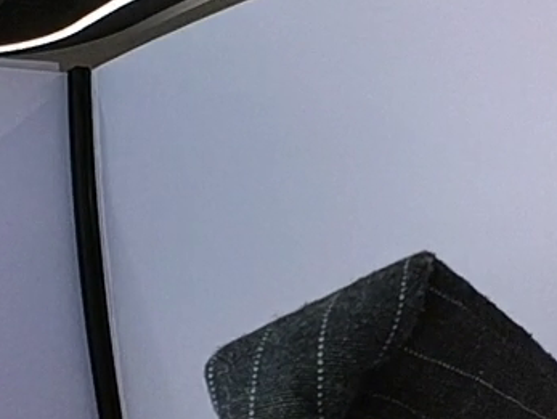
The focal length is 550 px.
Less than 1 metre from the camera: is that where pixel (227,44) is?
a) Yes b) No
a) Yes

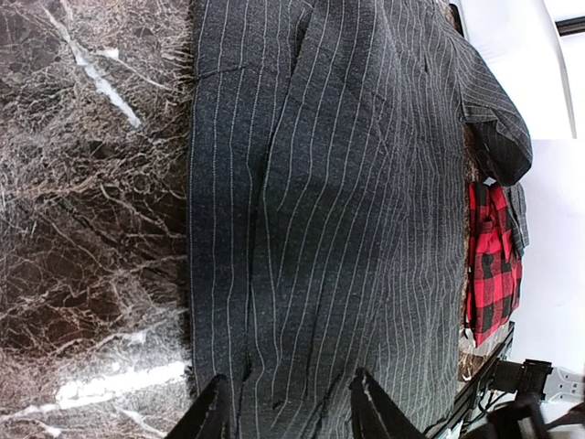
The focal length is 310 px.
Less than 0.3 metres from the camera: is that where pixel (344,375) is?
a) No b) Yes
b) Yes

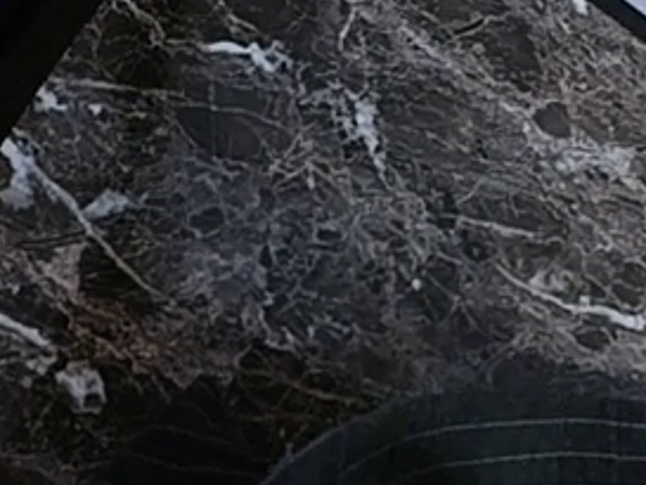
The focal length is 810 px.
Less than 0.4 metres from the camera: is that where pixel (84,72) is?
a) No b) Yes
b) Yes

